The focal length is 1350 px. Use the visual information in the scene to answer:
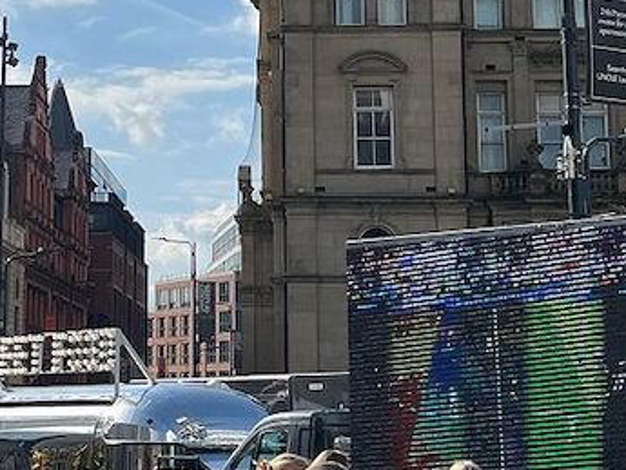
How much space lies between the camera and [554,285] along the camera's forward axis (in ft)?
40.3

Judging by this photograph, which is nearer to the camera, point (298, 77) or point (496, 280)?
point (496, 280)

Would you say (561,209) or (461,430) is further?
(561,209)

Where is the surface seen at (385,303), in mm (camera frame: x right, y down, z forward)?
(677, 658, 13194)

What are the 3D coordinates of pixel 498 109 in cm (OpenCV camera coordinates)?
(541, -373, 4107)

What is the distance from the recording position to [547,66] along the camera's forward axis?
4098cm

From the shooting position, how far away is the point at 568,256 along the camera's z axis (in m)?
12.3

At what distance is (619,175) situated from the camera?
39.5 m

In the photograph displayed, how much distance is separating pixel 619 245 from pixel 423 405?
7.53 feet

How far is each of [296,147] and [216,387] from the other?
16.0 metres

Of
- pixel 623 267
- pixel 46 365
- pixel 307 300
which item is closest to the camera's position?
pixel 623 267

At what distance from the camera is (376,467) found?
1295 centimetres

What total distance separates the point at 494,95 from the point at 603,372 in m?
29.7

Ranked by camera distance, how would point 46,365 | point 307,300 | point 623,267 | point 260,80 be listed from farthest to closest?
1. point 260,80
2. point 307,300
3. point 46,365
4. point 623,267

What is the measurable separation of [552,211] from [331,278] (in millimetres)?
6697

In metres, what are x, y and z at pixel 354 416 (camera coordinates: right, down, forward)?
(0.38, 1.73, 13.14)

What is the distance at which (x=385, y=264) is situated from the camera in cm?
1331

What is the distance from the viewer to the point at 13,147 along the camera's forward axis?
242 feet

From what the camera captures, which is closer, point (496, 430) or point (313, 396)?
point (496, 430)

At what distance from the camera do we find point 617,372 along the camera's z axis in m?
11.9

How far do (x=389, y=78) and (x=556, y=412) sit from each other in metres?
28.3

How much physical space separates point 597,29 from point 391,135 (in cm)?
2445

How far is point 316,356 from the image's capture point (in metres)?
38.0
